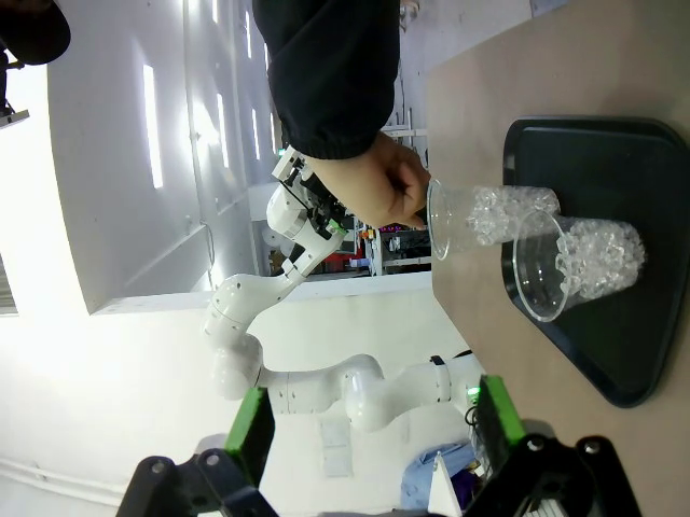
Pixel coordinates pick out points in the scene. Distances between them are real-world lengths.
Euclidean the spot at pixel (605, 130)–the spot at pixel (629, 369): 249 millimetres.
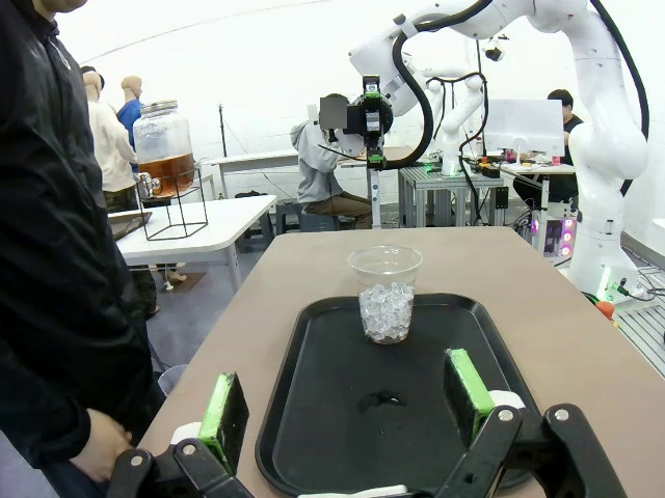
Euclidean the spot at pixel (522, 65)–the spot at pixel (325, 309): 4142 millimetres.
